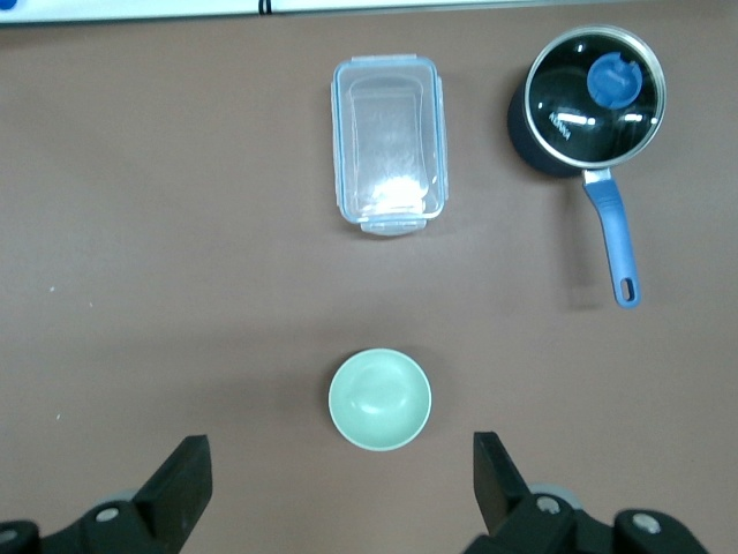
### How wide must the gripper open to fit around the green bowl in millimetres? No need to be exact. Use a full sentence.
The span of the green bowl from edge to edge is 138mm.

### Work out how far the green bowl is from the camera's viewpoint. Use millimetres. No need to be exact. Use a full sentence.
Along the camera's viewing axis, the green bowl is 632mm out.

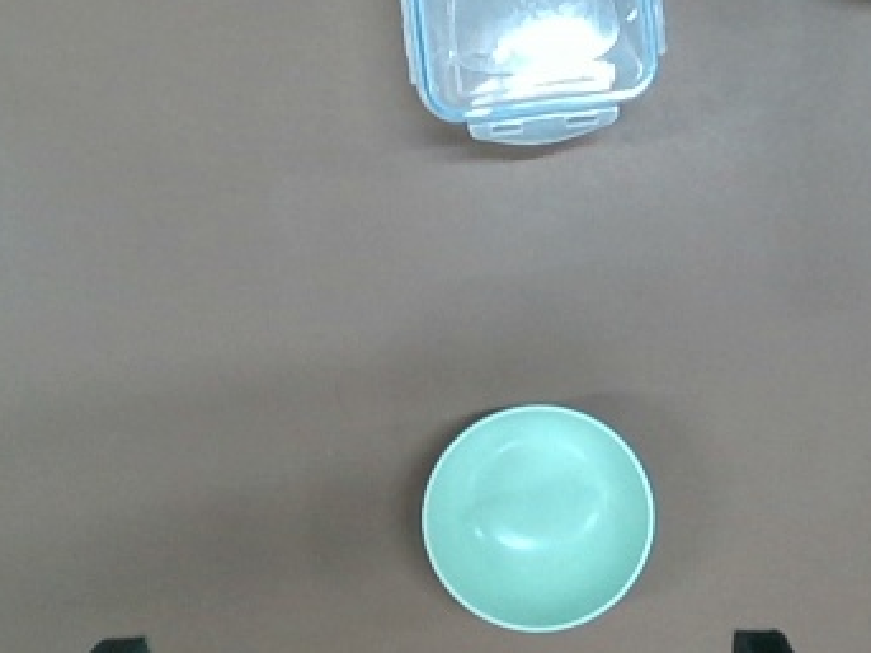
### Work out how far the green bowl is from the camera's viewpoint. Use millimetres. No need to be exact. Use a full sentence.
Along the camera's viewing axis, the green bowl is 619mm out.

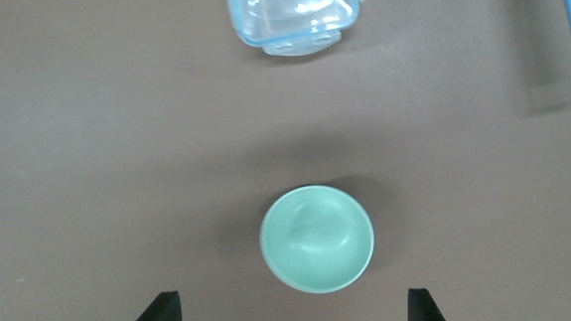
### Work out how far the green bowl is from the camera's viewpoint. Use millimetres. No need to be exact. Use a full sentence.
Along the camera's viewing axis, the green bowl is 505mm out.

